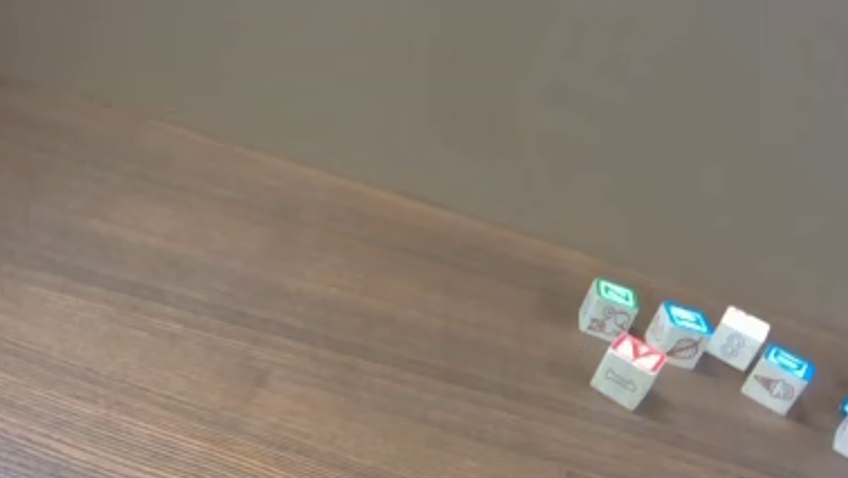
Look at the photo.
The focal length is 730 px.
**Question:** Moving sideways at a steady speed, the green-faced cube at (611,304) would exit the picture slowest by heading which way, right or left?
**Answer:** Left

**Question:** Is the cream cube at (624,375) closer to the image's right edge than to its left edge?
**Answer:** Yes

**Question:** Suppose a fan blew on the cream cube at (624,375) from the side that faces away from the centre of the picture. Which way would it get pushed, right or left?
**Answer:** Left

